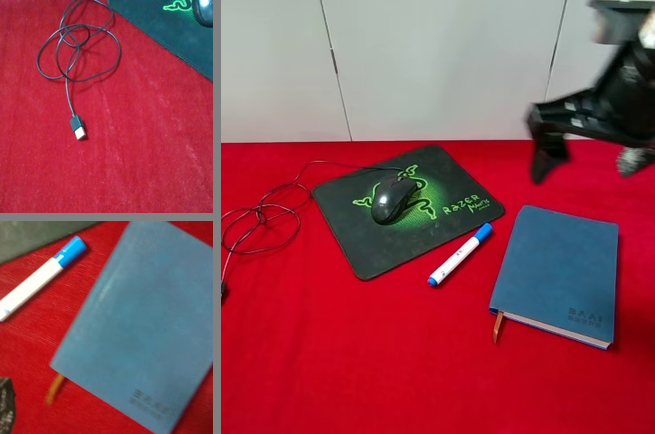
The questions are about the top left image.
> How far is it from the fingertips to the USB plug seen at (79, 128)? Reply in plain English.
Straight-line range from the fingertips to the USB plug seen at (79, 128): 25.8 cm.
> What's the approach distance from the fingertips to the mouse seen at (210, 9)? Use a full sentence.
In the gripper's forward direction, the gap from the tips to the mouse seen at (210, 9) measures 35.2 cm.
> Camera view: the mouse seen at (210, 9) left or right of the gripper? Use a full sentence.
From the hand's current position, the mouse seen at (210, 9) is to the right.
